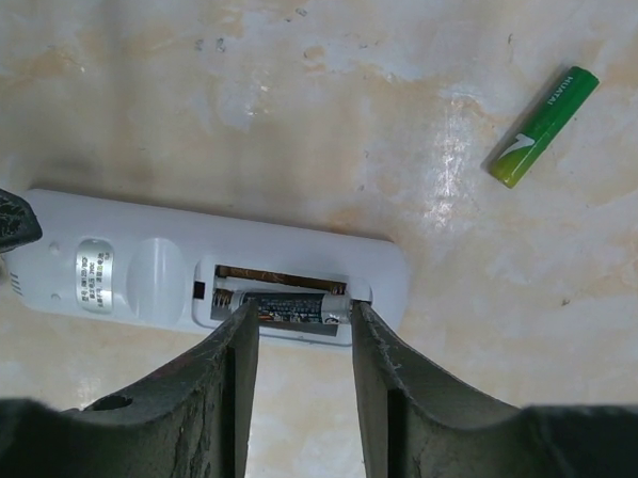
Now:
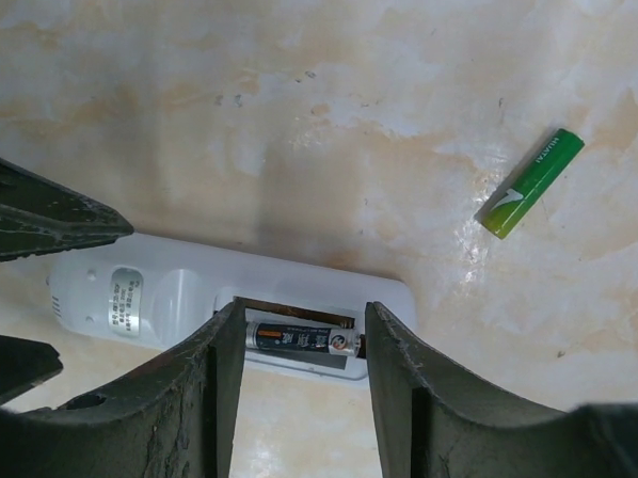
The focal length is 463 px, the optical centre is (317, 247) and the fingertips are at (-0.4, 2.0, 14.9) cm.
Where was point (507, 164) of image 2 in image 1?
[515, 106]
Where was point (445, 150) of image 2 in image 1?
[450, 94]
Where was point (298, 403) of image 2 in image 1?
[299, 369]
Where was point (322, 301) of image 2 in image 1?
[312, 267]
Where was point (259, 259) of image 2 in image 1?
[245, 225]
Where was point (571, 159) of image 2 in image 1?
[584, 100]
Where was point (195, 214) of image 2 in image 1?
[176, 176]
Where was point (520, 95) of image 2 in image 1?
[530, 30]
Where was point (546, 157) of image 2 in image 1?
[559, 98]
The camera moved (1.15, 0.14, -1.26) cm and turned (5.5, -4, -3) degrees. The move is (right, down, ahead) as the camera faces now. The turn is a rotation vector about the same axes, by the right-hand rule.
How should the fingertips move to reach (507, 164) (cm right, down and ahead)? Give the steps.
In image 1: (515, 106)
Lens distortion: small
Without the rotation = (515, 106) rotated by (-5.5, 4, 3) degrees = (555, 161)
Disparity in x = 555 − 507 = 48 px
Pixels from centre = 555 − 317 = 238 px
Depth = (focal length × move right − pixels from centre × move ahead) ÷ disparity = (463 × 1.15 − 238 × (-1.26)) ÷ 48 = (532.45 − (-299.88)) ÷ 48 = 832.33 ÷ 48 = 17.3 cm
Right of the camera = (x − centre x) × depth ÷ focal length = (507 − 317) × 17.3 ÷ 463 = 7.1 cm
Down from the camera = (y − centre y) × depth ÷ focal length = (164 − 247) × 17.3 ÷ 463 = -3.1 cm
Offset = (right, down, depth) − fingertips = (7.1, -3.1, 17.3) − (-0.4, 2.0, 14.9) = (7.5, -5.1, 2.4) cm
Between the fingers? no
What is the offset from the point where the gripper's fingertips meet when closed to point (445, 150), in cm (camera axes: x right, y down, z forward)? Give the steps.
In image 1: (450, 94)
Lens distortion: small
Without the rotation = (450, 94) rotated by (-5.5, 4, 3) degrees = (489, 147)
Disparity in x = 489 − 445 = 44 px
Pixels from centre = 489 − 317 = 172 px
Depth = (focal length × move right − pixels from centre × move ahead) ÷ disparity = (463 × 1.15 − 172 × (-1.26)) ÷ 44 = (532.45 − (-216.72)) ÷ 44 = 749.17 ÷ 44 = 17.0 cm
Right of the camera = (x − centre x) × depth ÷ focal length = (445 − 317) × 17.0 ÷ 463 = 4.7 cm
Down from the camera = (y − centre y) × depth ÷ focal length = (150 − 247) × 17.0 ÷ 463 = -3.6 cm
Offset = (right, down, depth) − fingertips = (4.7, -3.6, 17.0) − (-0.4, 2.0, 14.9) = (5.1, -5.6, 2.1) cm
Between the fingers? no
